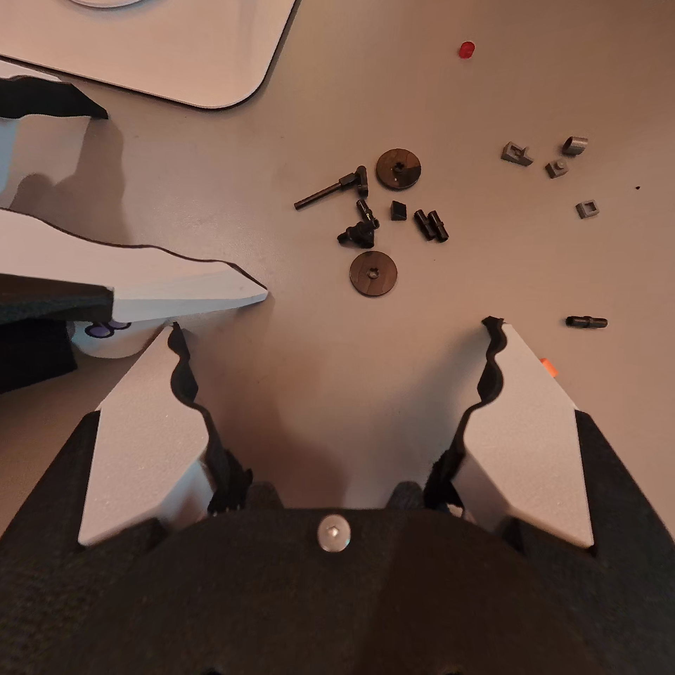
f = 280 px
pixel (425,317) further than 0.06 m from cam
yep
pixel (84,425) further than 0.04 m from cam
yep
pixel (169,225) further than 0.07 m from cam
yep
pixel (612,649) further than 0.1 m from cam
nope
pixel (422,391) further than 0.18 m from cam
nope
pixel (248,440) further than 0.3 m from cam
nope
